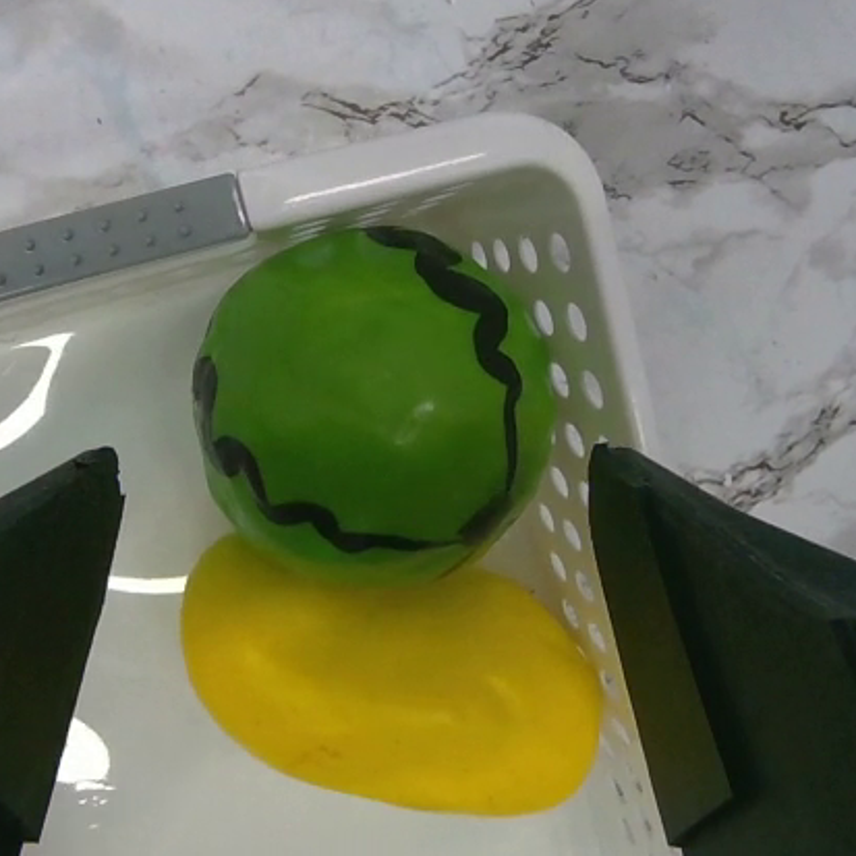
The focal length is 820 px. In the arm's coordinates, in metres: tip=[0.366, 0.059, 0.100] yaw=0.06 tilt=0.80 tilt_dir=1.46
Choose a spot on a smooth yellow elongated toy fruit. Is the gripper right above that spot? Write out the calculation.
Smooth yellow elongated toy fruit: at (394, 691)
Spot straight below the gripper: (356, 469)
Error right in the picture ≈ 0.011 m
Error up in the picture ≈ -0.059 m
Picture right, in the arm's axes = (cos(yaw), sin(yaw)) = (cos(0.06), sin(0.06)) = (0.998, 0.060)
Picture up, in the arm's axes = (-sin(yaw), cos(yaw)) = (-0.060, 0.998)
Move = error right × picture right + error up × picture up = 0.011 × (0.998, 0.060) + (-0.059) × (-0.060, 0.998) = (0.015, -0.058) m
Goal = tip + move = (0.366, 0.059) + (0.015, -0.058) = (0.381, 0.001) m
Length of the move = √(0.015² + (-0.058)²) = 0.060 m
Lined up (within 0.02 m)? 0.060 ≥ 0.02, so no
